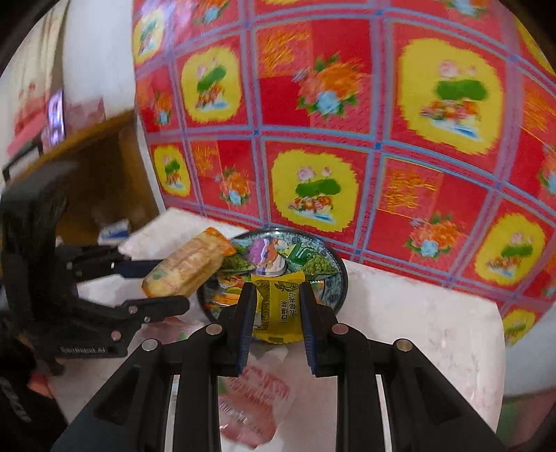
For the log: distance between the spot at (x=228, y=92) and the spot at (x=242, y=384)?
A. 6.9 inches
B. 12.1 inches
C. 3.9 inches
B

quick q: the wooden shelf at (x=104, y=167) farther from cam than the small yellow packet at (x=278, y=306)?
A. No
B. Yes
B

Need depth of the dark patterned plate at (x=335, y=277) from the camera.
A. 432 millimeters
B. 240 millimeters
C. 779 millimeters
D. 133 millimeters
B

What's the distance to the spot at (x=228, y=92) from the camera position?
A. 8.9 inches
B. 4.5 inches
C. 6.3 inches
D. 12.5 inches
A

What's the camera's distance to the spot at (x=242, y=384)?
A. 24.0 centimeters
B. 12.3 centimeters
B

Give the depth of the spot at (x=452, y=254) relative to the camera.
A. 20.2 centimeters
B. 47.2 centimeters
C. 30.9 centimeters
A

